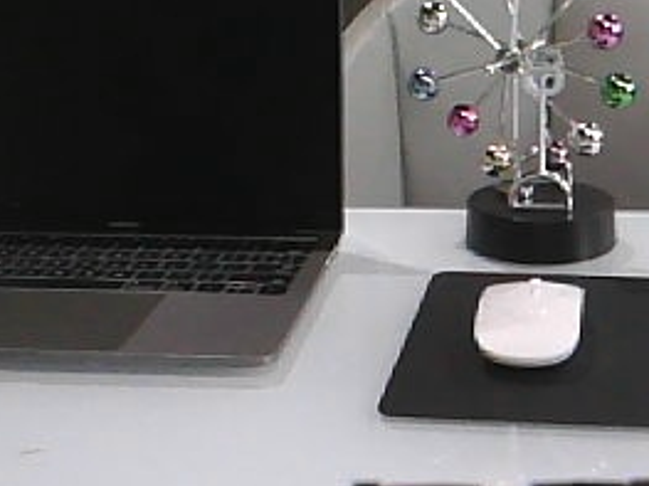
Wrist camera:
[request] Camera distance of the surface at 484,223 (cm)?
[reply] 81.7 cm
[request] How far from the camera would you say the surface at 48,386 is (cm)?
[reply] 65.4 cm
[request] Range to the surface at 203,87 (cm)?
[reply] 84.3 cm
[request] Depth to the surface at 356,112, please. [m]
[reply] 1.023 m
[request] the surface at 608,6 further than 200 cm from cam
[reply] No
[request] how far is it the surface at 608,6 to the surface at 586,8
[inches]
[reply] 0.8 in
